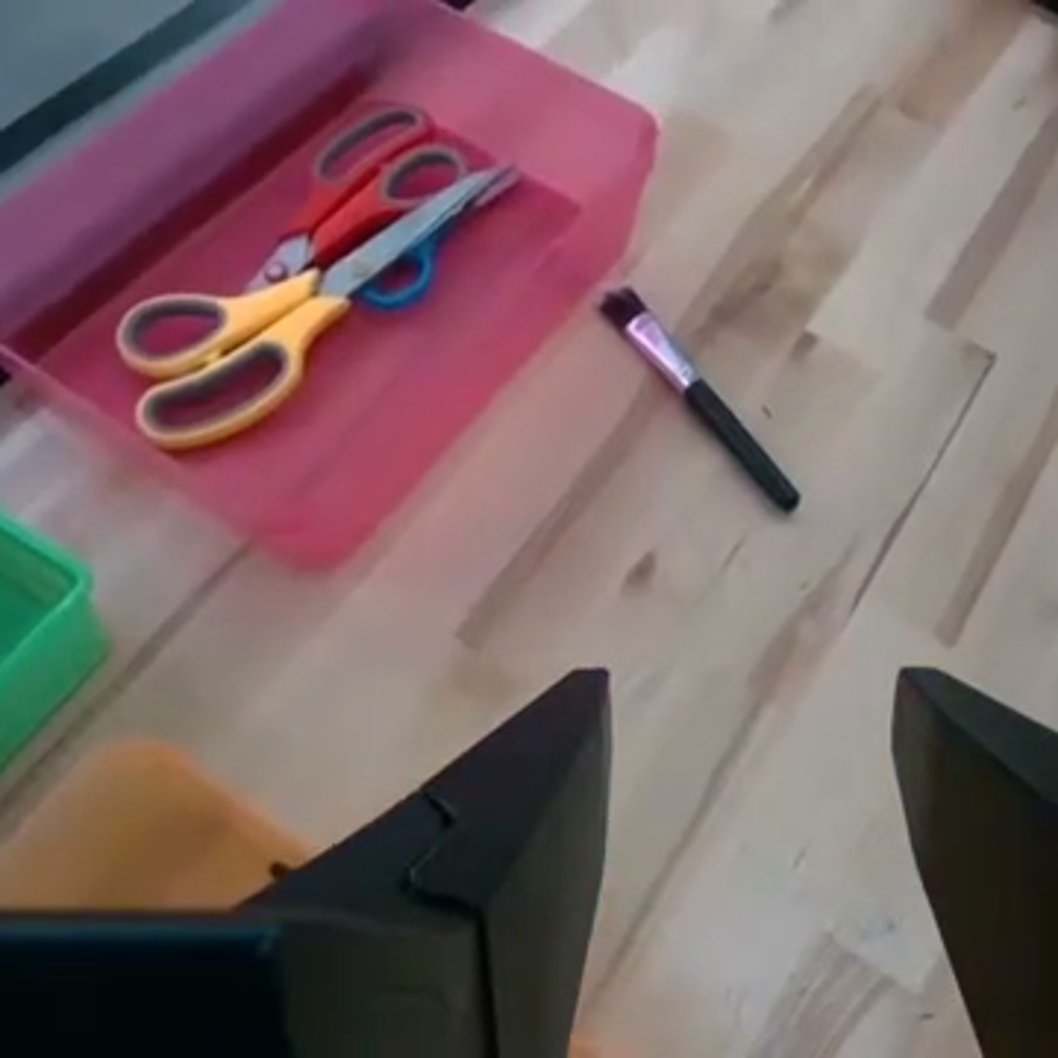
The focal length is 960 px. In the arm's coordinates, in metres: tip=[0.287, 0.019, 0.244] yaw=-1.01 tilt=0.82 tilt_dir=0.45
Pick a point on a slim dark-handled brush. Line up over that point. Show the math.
Slim dark-handled brush: pixel (621, 307)
Where the gripper would land: (625, 915)
Error right in the picture ~ -0.007 m
Error up in the picture ~ 0.270 m
Picture right, in the arm's axes = (cos(yaw), sin(yaw)) = (cos(-1.01), sin(-1.01)) = (0.532, -0.847)
Picture up, in the arm's axes = (-sin(yaw), cos(yaw)) = (0.847, 0.532)
Move = error right * picture right + error up * picture up = -0.007 * (0.532, -0.847) + 0.270 * (0.847, 0.532) = (0.225, 0.150) m
New position = tip + move = (0.287, 0.019) + (0.225, 0.150) = (0.512, 0.169) m
Length of the move = sqrt(0.225**2 + 0.150**2) = 0.270 m
Lined up already (within 0.02 m)? 0.270 >= 0.02, so no
